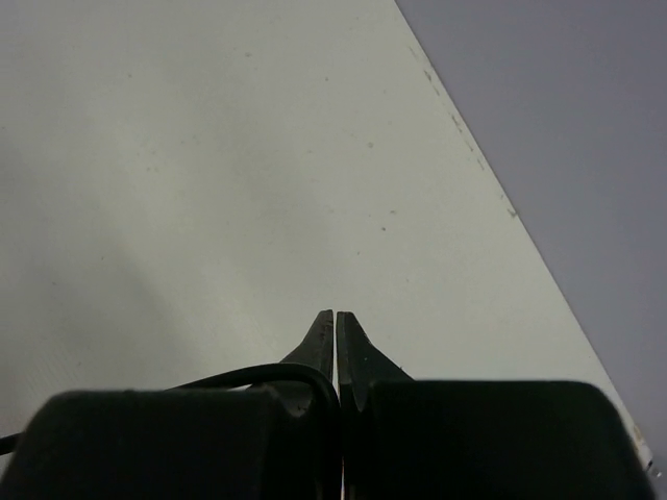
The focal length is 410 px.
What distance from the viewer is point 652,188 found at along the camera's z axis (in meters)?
0.447

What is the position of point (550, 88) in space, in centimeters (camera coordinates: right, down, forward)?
(24.9, -19.4, 47.7)

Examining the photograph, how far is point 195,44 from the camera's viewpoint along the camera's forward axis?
0.454 m

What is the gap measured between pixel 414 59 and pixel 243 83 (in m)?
0.251

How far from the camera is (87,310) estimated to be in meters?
0.377

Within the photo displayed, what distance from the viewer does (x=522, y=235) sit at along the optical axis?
1.977 ft

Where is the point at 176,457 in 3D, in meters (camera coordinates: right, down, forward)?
(-0.012, 0.016, 0.031)

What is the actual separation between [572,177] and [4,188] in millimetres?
615

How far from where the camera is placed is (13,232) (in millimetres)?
364

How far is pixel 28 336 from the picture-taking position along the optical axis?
356 millimetres

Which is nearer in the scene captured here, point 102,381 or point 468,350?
point 102,381

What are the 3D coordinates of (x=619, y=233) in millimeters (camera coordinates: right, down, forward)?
(348, -24, 502)

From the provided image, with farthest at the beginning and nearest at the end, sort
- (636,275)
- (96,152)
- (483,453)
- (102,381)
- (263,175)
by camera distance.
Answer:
1. (636,275)
2. (263,175)
3. (96,152)
4. (102,381)
5. (483,453)

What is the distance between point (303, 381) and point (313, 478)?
0.021 meters

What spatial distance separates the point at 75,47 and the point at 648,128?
0.591m

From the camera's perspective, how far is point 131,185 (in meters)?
0.408

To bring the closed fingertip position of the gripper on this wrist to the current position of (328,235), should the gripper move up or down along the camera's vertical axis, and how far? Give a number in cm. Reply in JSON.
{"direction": "up", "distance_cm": 4.3}

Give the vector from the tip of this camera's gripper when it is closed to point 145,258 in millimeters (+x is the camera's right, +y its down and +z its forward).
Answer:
(-189, -17, 254)

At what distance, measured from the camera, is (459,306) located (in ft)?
1.767

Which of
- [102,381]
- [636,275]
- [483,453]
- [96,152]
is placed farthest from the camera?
[636,275]

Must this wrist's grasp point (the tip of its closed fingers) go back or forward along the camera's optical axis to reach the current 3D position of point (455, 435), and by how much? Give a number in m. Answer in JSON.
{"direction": "back", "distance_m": 0.117}

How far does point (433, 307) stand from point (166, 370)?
318 mm

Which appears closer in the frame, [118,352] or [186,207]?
[118,352]

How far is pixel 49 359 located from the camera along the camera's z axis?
360 millimetres

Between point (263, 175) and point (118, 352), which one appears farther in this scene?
point (263, 175)

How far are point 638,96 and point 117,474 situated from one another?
53.2cm

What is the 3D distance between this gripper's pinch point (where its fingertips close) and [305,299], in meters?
0.314
